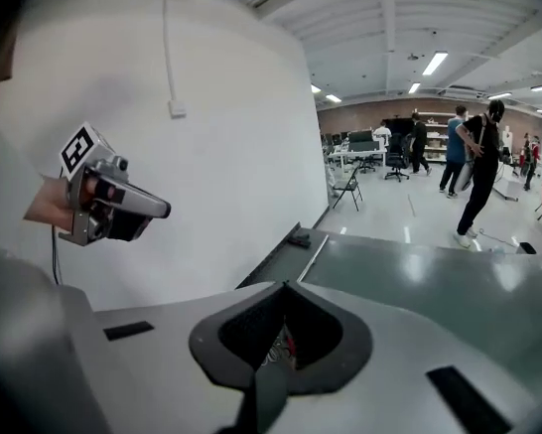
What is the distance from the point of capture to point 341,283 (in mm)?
978

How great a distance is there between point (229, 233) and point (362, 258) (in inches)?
42.50

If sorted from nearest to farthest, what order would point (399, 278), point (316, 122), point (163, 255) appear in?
point (163, 255)
point (399, 278)
point (316, 122)

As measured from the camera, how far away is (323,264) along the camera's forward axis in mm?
1194

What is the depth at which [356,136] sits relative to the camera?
10.380 ft

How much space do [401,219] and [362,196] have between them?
108.2 cm

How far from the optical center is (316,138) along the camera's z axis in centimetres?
190.6

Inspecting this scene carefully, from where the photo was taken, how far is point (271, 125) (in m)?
1.210

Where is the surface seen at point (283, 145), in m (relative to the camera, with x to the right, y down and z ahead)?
(0.112, -0.702, 1.376)

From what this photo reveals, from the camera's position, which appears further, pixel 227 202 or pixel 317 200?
pixel 317 200

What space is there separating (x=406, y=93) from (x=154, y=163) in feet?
22.171

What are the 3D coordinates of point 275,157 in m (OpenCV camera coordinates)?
(0.034, -0.544, 1.309)

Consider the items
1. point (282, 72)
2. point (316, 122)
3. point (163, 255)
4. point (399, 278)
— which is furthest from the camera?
point (316, 122)

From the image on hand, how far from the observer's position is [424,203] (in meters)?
1.862

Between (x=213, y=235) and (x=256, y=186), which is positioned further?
(x=256, y=186)

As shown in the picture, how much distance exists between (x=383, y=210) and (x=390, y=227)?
53.9 centimetres

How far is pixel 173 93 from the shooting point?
0.604 m

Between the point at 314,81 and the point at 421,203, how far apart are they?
3.794m

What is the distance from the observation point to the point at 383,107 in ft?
11.806

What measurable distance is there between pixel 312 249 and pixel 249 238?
0.615 metres

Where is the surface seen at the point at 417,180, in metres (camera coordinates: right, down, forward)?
(3.635, -0.885, 2.664)

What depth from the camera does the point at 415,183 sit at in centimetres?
257.0
